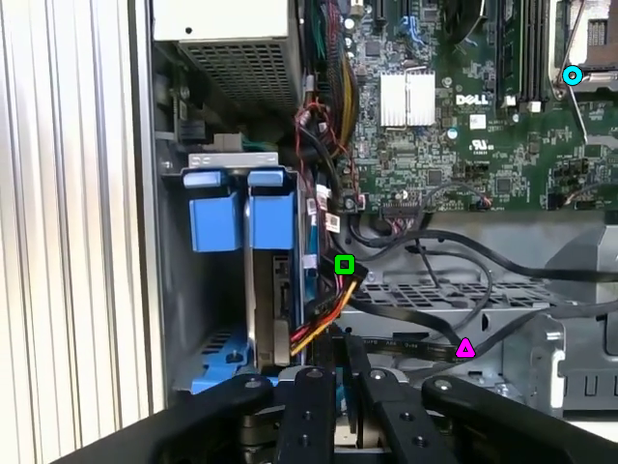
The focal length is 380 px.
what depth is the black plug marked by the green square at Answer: 184 millimeters.
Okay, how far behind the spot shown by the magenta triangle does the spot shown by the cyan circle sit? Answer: Around 59 millimeters, I think.
